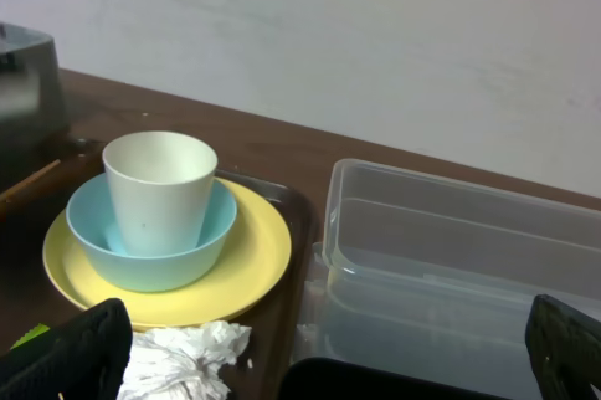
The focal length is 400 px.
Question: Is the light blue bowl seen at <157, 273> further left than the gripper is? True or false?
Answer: True

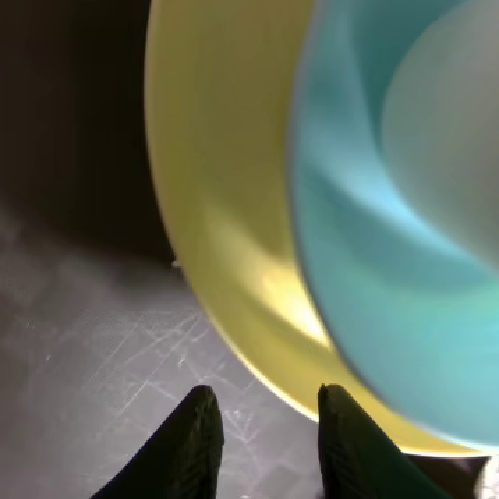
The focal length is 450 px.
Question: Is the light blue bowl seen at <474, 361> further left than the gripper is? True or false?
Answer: False

